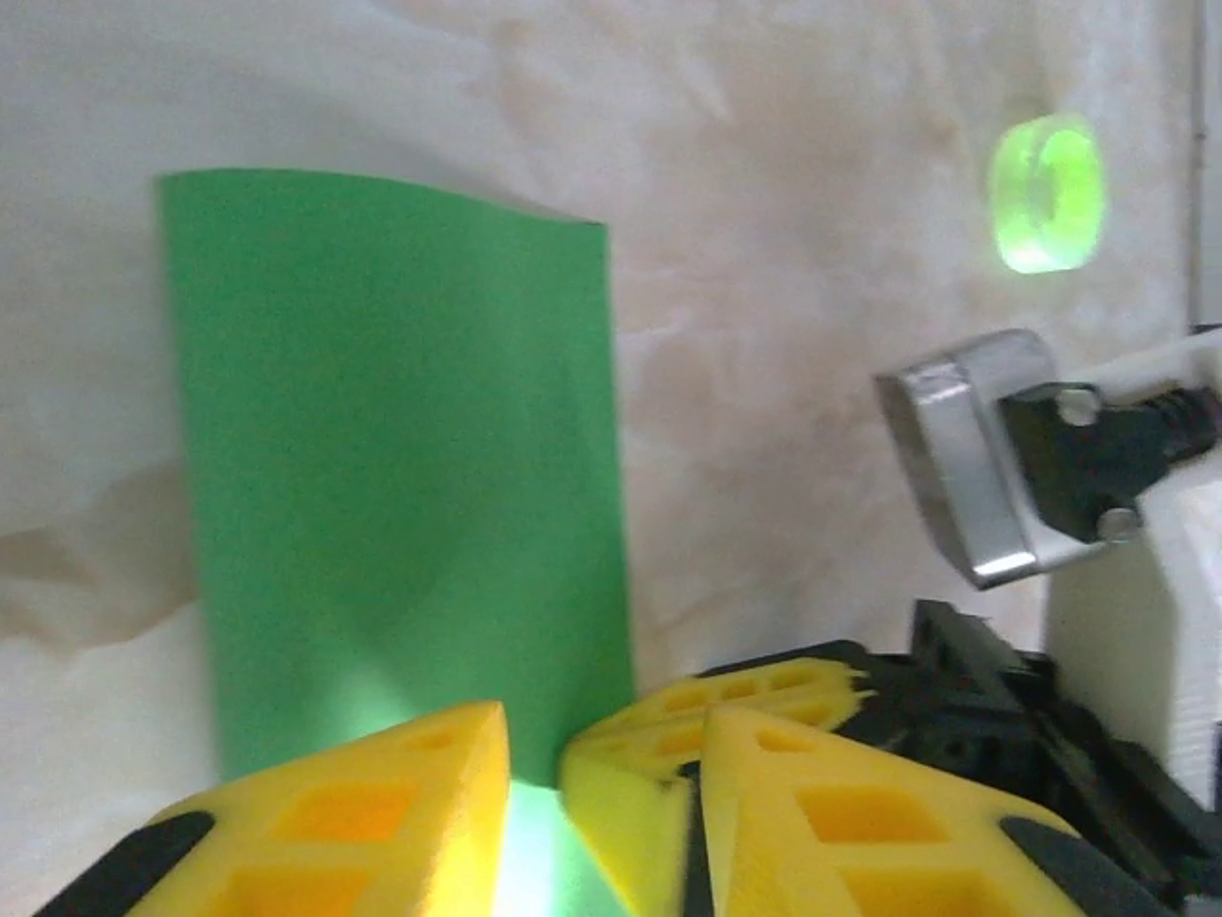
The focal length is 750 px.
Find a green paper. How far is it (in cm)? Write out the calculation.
Position in the image: (396, 344)
Endpoints: (194, 489), (617, 463)
Apparent size = √((617 - 194)² + (489 - 463)²) = 424 px
True size ≈ 8.1 cm
Distance from the camera = focal length · true size / apparent size = 750 · 8.1 / 424 = 14.3 cm
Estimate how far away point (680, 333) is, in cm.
16.9
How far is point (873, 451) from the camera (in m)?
0.207
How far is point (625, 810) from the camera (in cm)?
13.8
